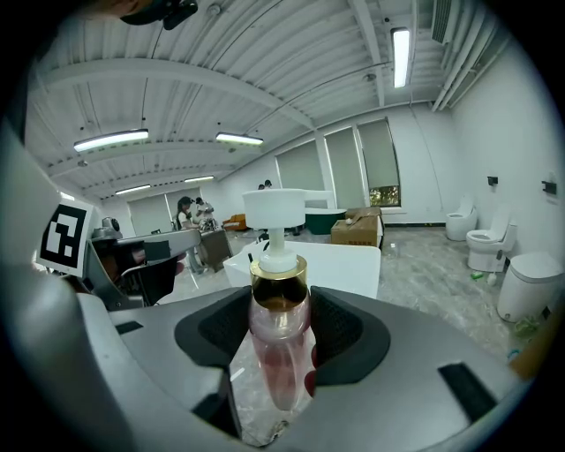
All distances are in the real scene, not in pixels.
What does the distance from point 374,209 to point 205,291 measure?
301.5 centimetres

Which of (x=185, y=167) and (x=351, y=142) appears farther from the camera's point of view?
(x=185, y=167)

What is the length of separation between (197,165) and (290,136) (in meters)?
3.23

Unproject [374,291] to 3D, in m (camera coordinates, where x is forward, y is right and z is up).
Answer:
(0.594, 0.488, -0.360)

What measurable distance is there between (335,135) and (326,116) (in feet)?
1.82

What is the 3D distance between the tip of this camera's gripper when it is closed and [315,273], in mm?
959

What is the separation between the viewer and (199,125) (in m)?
1.95

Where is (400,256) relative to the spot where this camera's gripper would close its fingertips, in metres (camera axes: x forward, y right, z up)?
(1.462, 1.711, -0.411)

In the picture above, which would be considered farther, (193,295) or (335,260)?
(193,295)

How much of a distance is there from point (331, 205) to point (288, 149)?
2131 mm

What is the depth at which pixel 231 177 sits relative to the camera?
558.4 centimetres

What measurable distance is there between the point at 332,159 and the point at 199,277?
403.4 cm

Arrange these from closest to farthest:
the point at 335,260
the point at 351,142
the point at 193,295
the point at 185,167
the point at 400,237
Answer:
the point at 335,260 < the point at 193,295 < the point at 400,237 < the point at 351,142 < the point at 185,167

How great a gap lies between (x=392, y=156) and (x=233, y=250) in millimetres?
4465

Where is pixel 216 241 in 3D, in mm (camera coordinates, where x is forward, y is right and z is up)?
(2353, -1262, -314)

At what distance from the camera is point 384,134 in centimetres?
219.5

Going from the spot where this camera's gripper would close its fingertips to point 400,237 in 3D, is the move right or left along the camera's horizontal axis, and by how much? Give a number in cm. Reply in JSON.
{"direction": "right", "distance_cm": 220.6}

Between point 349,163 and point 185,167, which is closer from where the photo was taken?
point 349,163

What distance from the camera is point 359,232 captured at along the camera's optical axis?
73.21 inches

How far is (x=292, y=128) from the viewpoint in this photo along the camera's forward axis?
3032 millimetres

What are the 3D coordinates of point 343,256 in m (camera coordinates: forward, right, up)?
(1.089, 0.520, -0.275)

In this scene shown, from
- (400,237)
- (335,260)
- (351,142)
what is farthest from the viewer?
(351,142)

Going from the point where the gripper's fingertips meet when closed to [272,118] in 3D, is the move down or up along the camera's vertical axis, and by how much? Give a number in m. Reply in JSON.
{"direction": "up", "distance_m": 2.335}

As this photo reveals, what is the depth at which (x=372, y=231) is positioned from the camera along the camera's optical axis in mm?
1731

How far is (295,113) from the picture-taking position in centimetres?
223.3

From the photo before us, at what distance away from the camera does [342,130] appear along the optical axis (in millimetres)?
2740

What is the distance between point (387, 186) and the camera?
253.4cm
